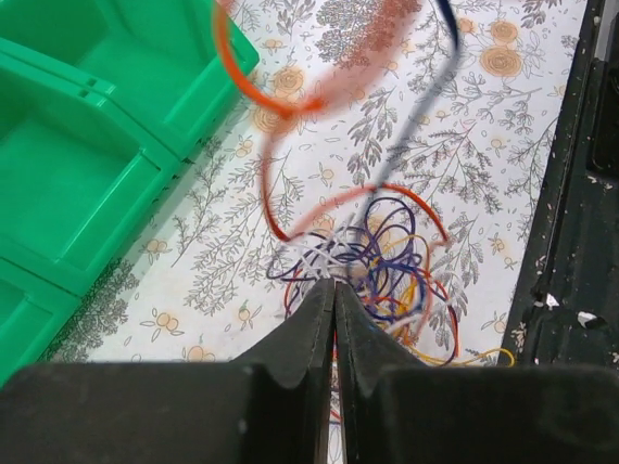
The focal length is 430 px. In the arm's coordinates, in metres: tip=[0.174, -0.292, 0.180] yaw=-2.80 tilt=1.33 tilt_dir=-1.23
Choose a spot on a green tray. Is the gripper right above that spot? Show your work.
Green tray: at (128, 38)
Going straight down, the gripper lands at: (335, 367)
Offset right in the picture ≈ -0.204 m
Offset up in the picture ≈ 0.304 m
Picture right, in the arm's axes = (cos(yaw), sin(yaw)) = (cos(-2.80), sin(-2.80)) = (-0.942, -0.335)
Picture up, in the arm's axes = (-sin(yaw), cos(yaw)) = (0.335, -0.942)
Move = offset right × picture right + offset up × picture up = -0.204 × (-0.942, -0.335) + 0.304 × (0.335, -0.942) = (0.294, -0.218) m
Target = tip + move = (0.174, -0.292) + (0.294, -0.218) = (0.468, -0.510) m
Distance to move = √(0.294² + (-0.218)²) = 0.366 m
Lined up (within 0.02 m)? 0.366 ≥ 0.02, so no
